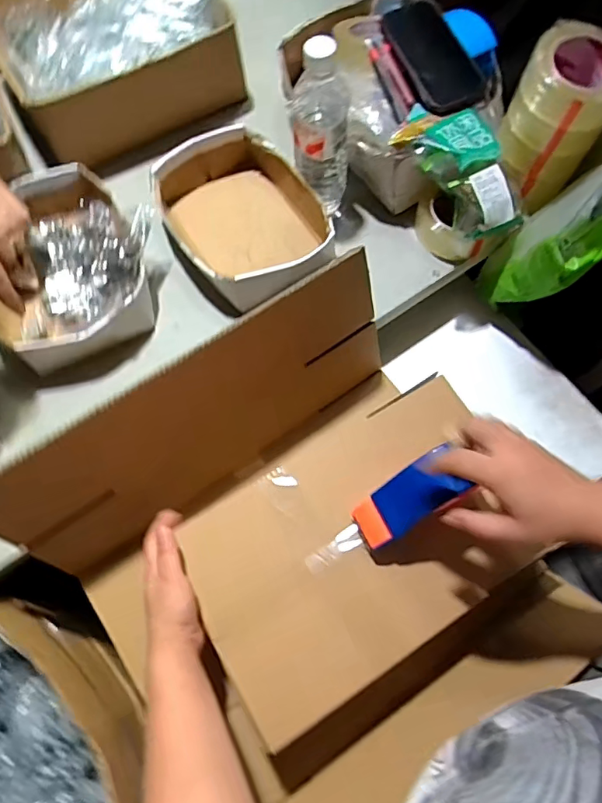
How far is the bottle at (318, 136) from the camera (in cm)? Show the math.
Edges: (331, 36), (325, 213)
Physical size: about 22.6 cm
Apparent size = sqrt((331 - 325)^2 + (213 - 36)^2) = 177 px
Focal length: about 520 px
Distance = focal length * physical size / apparent size = 520 * 22.6 / 177 = 66.4 cm
